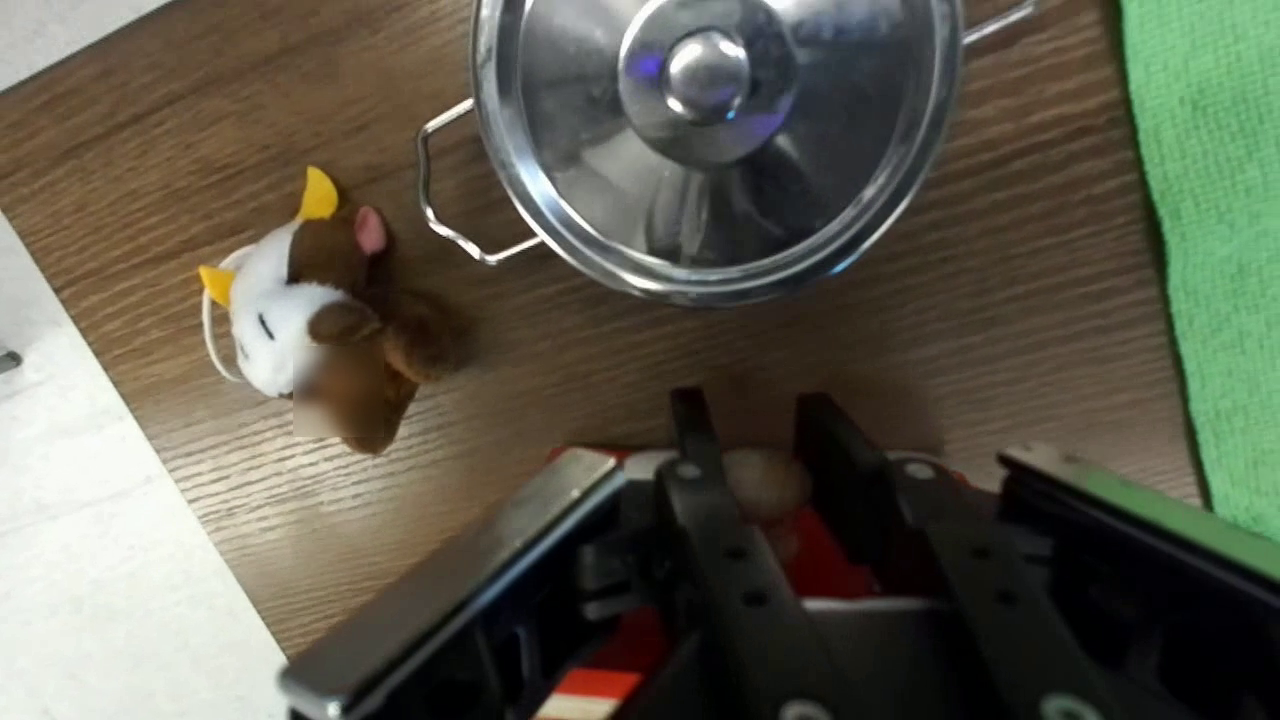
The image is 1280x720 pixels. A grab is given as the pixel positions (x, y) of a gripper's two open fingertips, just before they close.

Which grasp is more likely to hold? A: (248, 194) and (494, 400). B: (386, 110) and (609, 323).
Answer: A

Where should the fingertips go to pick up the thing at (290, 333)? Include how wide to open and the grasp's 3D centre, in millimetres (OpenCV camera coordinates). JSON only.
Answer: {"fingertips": [[238, 215], [481, 415]], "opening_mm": 87, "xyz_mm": [-80, -13, 210]}

